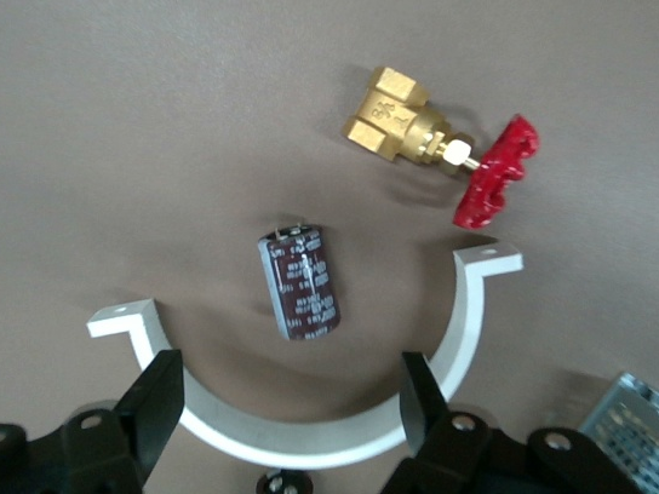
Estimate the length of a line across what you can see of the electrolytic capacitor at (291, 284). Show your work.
Real size ≈ 2.7 cm
Endpoints: (269, 289), (330, 276)
Size in pixels = √((330 - 269)² + (289 - 276)²) = 62 px
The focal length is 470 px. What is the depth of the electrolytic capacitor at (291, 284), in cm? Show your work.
Depth = focal length × real size / size in pixels = 470 × 2.7 / 62 = 20.5 cm
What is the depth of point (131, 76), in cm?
21.8
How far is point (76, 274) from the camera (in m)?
0.234
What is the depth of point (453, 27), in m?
0.211
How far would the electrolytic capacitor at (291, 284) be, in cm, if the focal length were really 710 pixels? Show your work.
Depth = focal length × real size / size in pixels = 710 × 2.7 / 62 = 30.9 cm
